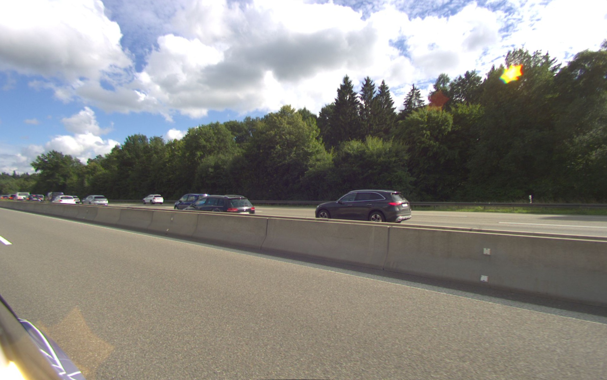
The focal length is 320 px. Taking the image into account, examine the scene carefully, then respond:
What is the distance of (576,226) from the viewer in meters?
13.9

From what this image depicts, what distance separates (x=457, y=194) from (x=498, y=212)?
20.3 meters

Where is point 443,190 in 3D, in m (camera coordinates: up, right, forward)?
(-0.27, 20.23, 44.18)

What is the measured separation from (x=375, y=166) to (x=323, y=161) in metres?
7.86

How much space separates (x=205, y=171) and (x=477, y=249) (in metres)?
57.7

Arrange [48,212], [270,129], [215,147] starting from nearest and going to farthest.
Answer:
[48,212] < [270,129] < [215,147]

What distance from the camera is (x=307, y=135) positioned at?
152 ft

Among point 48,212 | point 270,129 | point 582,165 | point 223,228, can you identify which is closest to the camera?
point 223,228

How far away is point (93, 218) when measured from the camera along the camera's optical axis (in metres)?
17.9

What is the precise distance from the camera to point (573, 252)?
14.2 ft

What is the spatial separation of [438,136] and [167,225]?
45766 millimetres

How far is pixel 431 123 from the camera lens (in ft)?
148

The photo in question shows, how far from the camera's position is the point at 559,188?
34.6 metres

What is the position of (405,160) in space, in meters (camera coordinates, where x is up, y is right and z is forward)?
(3.30, 12.87, 38.16)

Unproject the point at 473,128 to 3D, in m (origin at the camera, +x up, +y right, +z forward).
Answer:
(8.60, 25.43, 45.85)

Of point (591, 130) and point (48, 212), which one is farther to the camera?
point (591, 130)

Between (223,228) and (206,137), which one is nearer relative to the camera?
(223,228)

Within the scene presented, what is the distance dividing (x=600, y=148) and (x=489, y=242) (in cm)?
3749

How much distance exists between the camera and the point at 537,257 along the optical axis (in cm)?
460

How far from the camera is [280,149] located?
45.4m

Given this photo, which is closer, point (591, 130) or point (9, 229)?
point (9, 229)

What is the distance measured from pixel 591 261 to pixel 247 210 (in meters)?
10.9

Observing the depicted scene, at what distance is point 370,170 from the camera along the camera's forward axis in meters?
40.6
